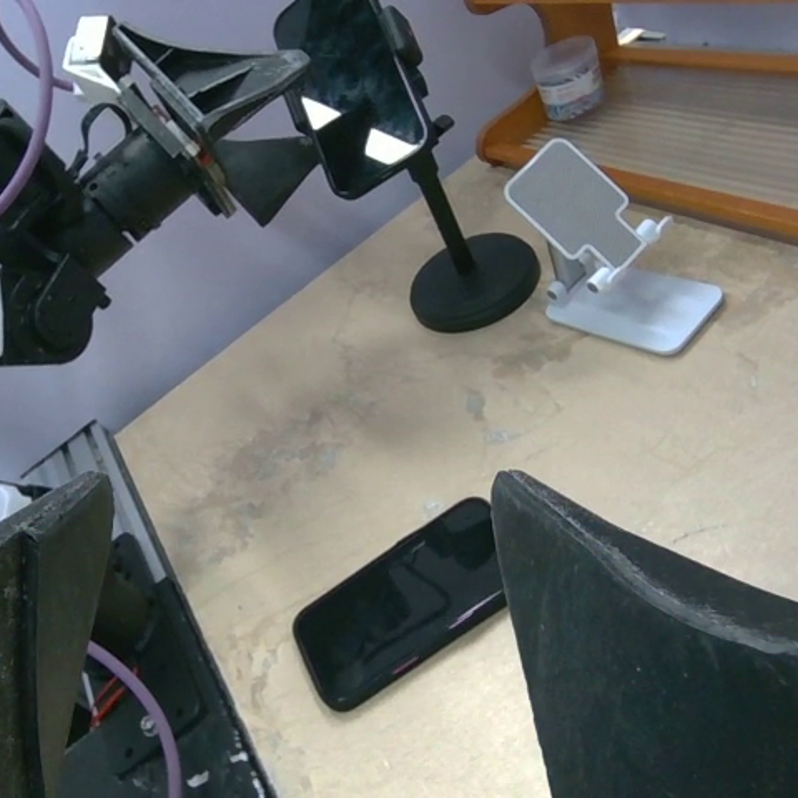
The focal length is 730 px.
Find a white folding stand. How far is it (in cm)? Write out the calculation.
Location: (630, 306)
Endpoints: (506, 190), (696, 333)
Span in pixels = √((696 - 506)² + (333 - 190)²) = 238 px
Physical span ≈ 15.8 cm
Distance from the camera = focal length × physical span / span in pixels = 730 × 15.8 / 238 = 48.5 cm
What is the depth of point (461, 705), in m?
0.393
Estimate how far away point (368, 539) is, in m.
0.499
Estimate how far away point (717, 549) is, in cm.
38.3
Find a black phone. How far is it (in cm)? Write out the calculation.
Location: (356, 108)
Endpoints: (291, 113), (405, 66)
Span in pixels = √((405 - 291)² + (113 - 66)²) = 123 px
Physical span ≈ 8.2 cm
Distance from the camera = focal length × physical span / span in pixels = 730 × 8.2 / 123 = 48.7 cm
